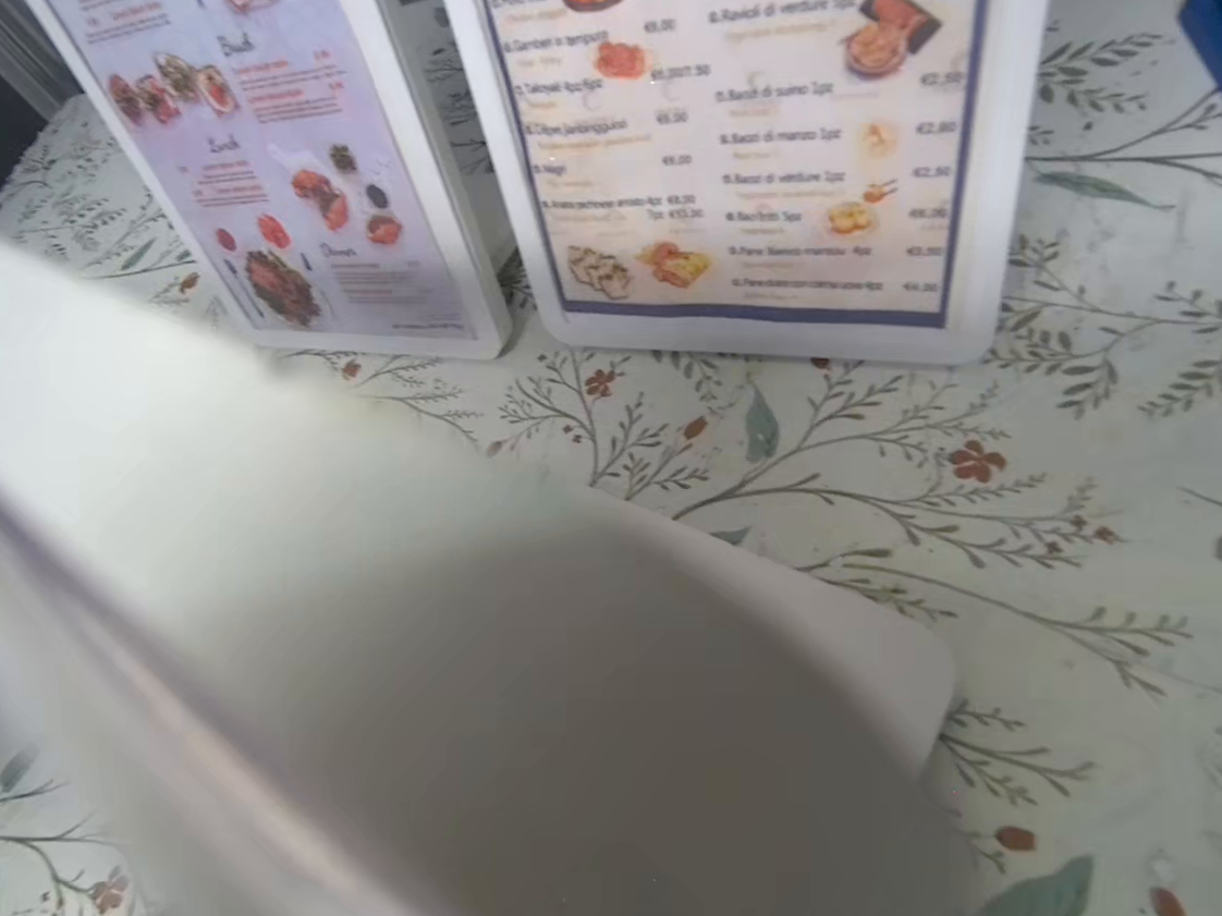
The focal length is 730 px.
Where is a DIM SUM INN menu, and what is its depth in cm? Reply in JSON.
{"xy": [735, 17], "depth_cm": 20.7}
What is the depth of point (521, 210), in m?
0.279
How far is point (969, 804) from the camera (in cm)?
19.3
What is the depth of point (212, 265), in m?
0.364
